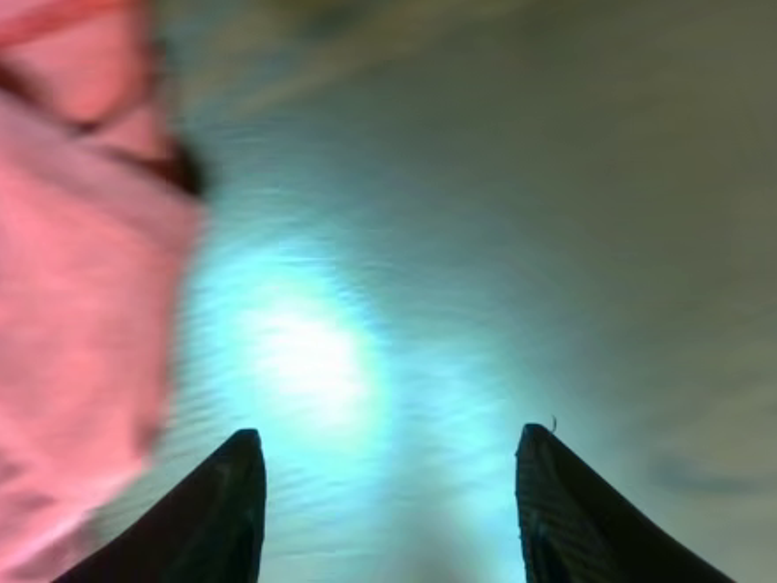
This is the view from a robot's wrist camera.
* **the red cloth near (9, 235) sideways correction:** left 12 centimeters
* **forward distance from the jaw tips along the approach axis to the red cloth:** 9 centimeters
